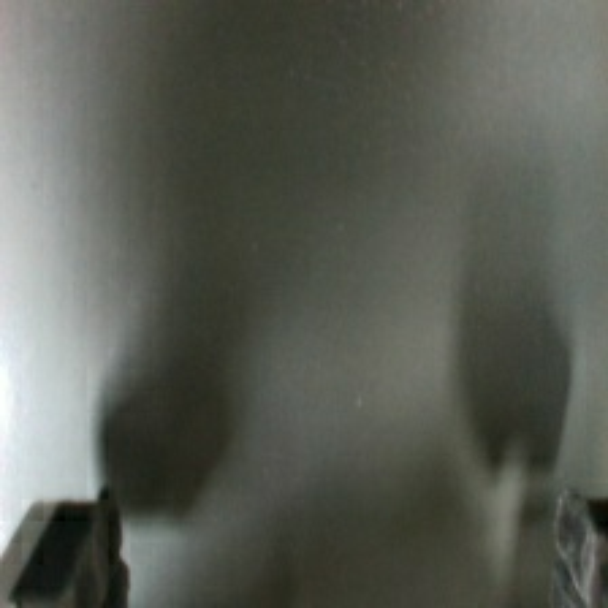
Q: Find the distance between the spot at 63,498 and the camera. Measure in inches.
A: Around 3.5 in.
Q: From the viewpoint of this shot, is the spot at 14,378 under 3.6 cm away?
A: No
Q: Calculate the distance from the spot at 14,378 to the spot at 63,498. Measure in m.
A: ~0.017 m
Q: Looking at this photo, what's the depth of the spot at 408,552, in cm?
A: 9.5 cm from the camera.
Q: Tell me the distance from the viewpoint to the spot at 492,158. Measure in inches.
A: The depth is 3.0 in.
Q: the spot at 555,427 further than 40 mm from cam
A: Yes
